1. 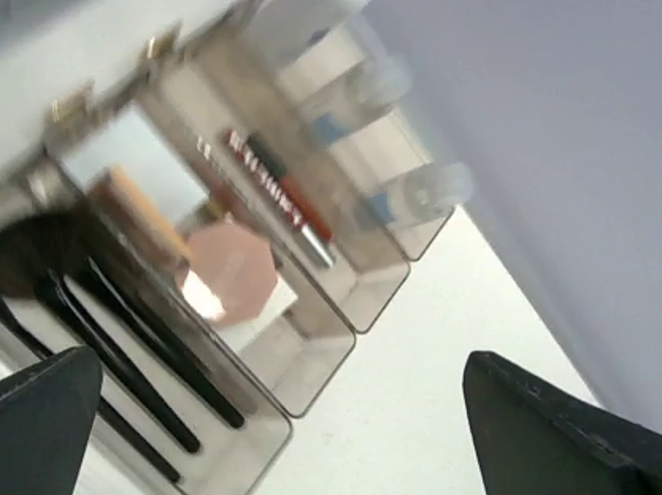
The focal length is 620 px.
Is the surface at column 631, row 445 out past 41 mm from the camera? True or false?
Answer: true
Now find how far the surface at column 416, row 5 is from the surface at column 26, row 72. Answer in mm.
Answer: 333
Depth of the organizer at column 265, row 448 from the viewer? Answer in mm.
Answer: 436
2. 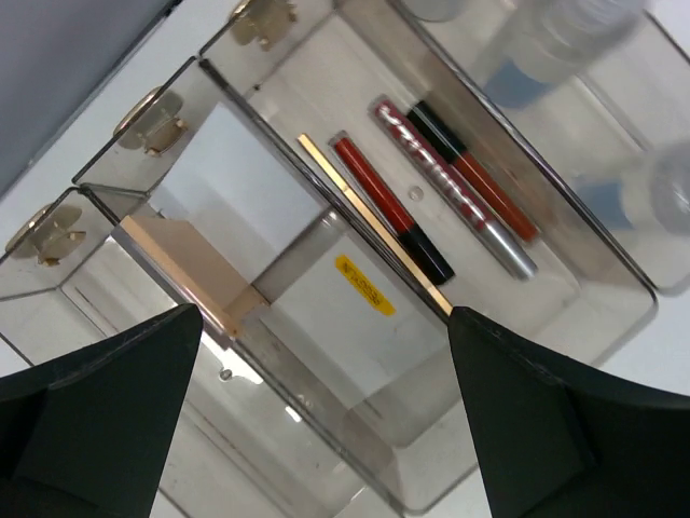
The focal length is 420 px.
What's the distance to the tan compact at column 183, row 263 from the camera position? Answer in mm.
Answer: 176
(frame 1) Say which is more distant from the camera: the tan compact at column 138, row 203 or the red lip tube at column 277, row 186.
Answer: red lip tube
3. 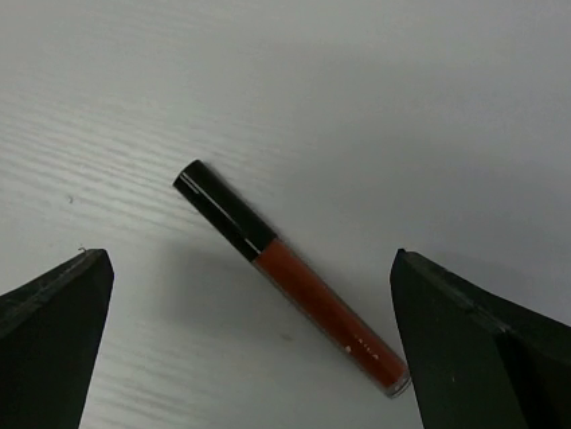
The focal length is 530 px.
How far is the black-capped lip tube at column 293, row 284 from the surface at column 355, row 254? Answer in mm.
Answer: 25
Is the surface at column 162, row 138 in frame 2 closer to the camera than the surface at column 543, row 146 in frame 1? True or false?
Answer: true
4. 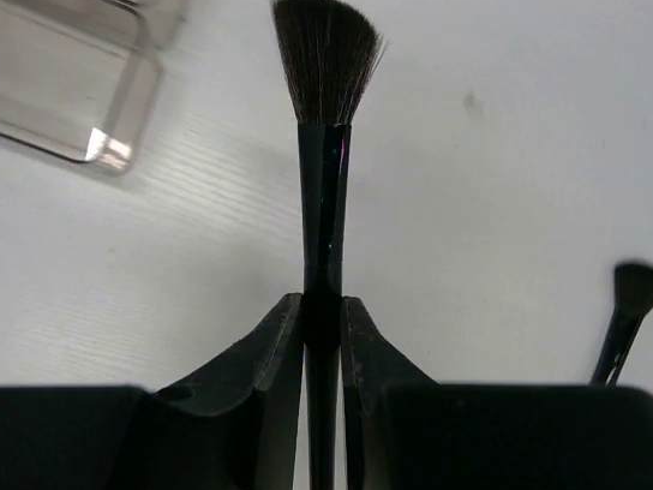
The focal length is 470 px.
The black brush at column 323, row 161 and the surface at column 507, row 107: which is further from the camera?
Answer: surface at column 507, row 107
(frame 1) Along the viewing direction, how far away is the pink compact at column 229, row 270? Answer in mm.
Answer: 383
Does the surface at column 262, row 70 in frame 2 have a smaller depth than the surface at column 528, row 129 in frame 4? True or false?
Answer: true
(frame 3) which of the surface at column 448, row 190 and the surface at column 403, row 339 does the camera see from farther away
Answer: surface at column 448, row 190
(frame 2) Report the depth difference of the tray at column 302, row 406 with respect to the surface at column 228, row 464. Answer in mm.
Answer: -61
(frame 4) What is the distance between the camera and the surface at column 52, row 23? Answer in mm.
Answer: 272
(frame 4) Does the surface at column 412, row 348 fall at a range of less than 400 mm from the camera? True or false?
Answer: true
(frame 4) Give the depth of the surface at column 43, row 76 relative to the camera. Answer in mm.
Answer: 273
